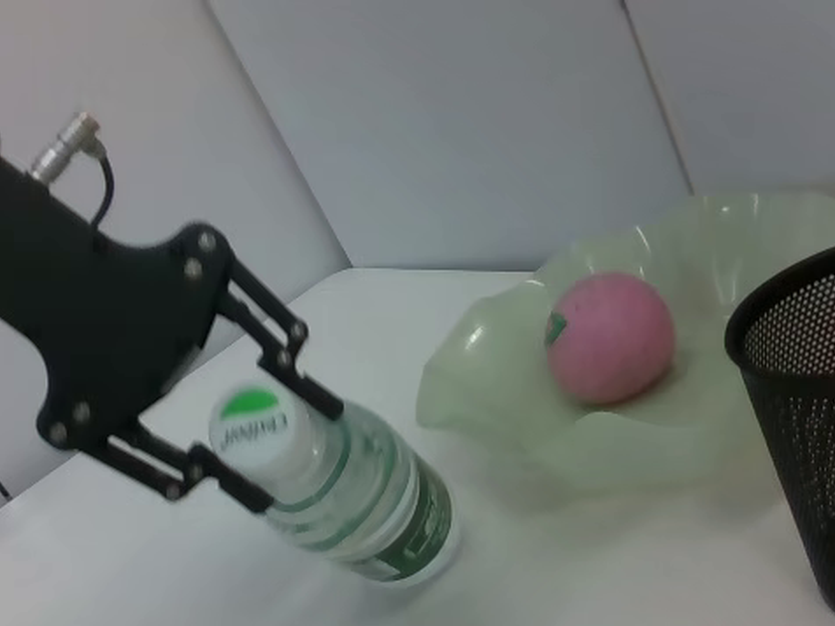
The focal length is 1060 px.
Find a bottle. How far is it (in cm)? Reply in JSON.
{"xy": [378, 509], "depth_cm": 44.0}
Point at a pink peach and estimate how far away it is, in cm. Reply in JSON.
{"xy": [609, 339], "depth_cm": 51.2}
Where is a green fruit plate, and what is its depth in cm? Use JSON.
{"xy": [737, 246], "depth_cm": 54.1}
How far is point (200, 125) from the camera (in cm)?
89.8
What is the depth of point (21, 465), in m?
0.895
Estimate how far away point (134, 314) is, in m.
0.347
